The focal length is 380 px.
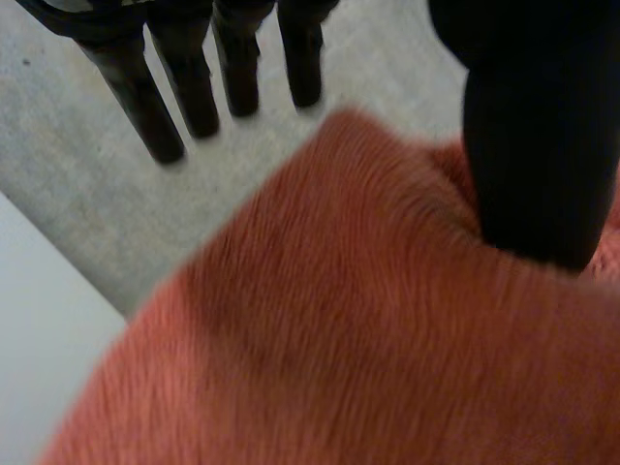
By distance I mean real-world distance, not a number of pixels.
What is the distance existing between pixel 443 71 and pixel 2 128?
0.571 metres

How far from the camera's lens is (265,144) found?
50.4 cm

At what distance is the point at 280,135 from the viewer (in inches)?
19.94

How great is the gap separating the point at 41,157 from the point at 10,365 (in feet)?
0.788

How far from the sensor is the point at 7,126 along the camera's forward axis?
447 mm

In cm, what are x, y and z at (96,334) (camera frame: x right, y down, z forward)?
(-24.8, 11.4, 43.6)

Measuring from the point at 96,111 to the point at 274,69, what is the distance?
228 millimetres

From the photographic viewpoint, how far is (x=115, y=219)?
0.481m

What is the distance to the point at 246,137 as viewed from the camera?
0.499 meters

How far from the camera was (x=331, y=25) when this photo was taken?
0.502 m

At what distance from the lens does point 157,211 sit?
1.606ft

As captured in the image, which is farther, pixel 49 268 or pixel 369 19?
pixel 369 19

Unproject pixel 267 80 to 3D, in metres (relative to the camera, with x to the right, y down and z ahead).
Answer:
(-0.056, -0.203, 0.495)

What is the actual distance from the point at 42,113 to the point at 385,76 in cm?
43.7

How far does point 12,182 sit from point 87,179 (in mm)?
85

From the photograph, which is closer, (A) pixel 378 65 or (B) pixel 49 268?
(B) pixel 49 268

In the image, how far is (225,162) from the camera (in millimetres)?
498

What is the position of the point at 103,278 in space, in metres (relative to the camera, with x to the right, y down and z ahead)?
(-0.267, 0.055, 0.487)

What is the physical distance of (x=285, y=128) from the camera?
0.507 meters

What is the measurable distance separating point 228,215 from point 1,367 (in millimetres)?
289
